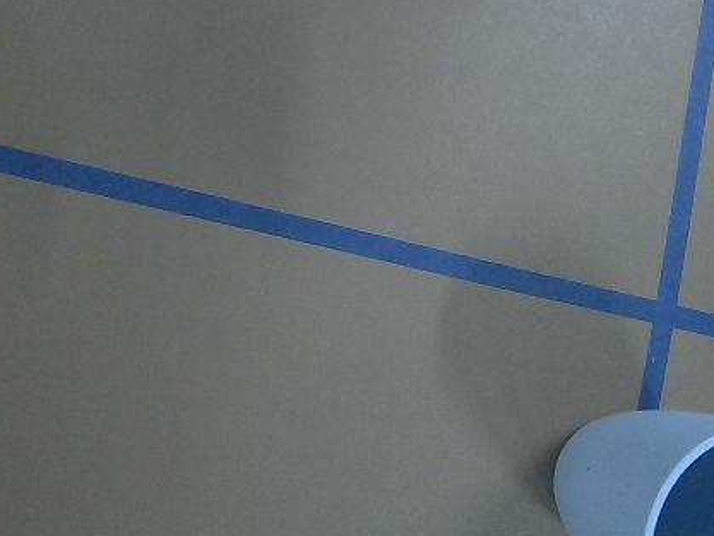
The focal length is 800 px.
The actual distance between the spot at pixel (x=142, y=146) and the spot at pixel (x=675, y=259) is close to 22.7 centimetres.
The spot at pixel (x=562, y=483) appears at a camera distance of 30.8 centimetres.
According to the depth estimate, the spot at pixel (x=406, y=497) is 32.1 centimetres from the camera.
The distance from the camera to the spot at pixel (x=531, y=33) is 33.4 centimetres.
